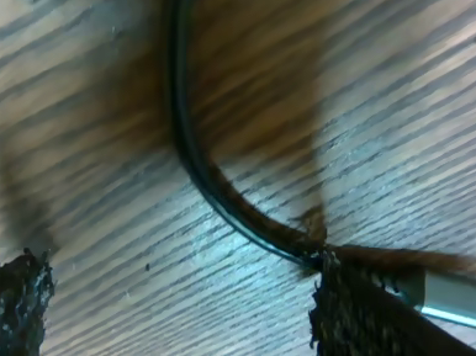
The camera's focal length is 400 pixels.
From the current fingertip position, the silvery metal plug is reached by moving 2.7 in to the right, 0.3 in down and 0.0 in back.
